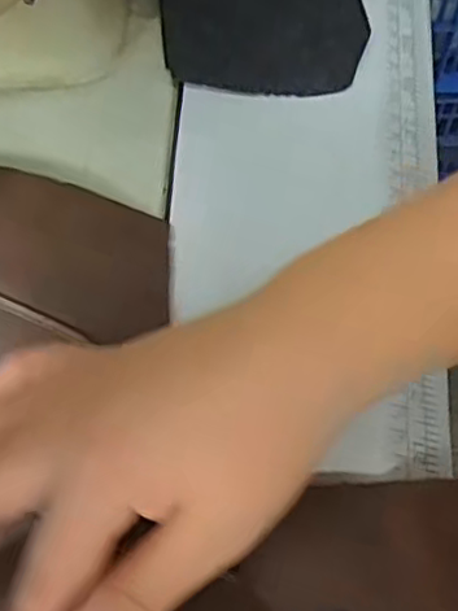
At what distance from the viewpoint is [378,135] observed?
13.97 inches

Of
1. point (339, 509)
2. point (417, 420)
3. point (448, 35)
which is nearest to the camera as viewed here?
point (339, 509)

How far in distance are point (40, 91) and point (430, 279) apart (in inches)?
8.63

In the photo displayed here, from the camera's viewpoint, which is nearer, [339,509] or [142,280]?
[339,509]

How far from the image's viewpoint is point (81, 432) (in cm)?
22.7

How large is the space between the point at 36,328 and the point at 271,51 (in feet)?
0.559

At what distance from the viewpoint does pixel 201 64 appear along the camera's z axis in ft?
1.183

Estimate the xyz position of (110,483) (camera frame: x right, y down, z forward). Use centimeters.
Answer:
(-3.5, 5.2, 22.3)

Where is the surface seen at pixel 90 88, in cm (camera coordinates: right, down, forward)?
(-6.6, -10.3, 36.4)

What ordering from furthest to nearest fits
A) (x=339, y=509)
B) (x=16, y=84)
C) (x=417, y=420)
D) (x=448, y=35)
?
(x=448, y=35) → (x=16, y=84) → (x=417, y=420) → (x=339, y=509)

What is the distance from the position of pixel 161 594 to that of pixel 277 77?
238 millimetres

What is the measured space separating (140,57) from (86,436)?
213 millimetres

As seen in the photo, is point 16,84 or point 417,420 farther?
point 16,84

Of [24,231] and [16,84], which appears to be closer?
[24,231]

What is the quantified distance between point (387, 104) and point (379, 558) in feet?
0.673

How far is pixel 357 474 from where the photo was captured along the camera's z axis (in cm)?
29.3

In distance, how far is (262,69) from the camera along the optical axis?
1.183 feet

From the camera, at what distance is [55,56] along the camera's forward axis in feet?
1.194

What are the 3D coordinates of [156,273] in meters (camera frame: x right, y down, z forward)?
(-0.031, -0.014, 0.326)

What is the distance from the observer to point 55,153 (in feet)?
1.157

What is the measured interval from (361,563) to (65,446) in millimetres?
119

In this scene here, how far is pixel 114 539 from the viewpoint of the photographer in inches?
8.91

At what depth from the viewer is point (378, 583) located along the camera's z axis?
274mm
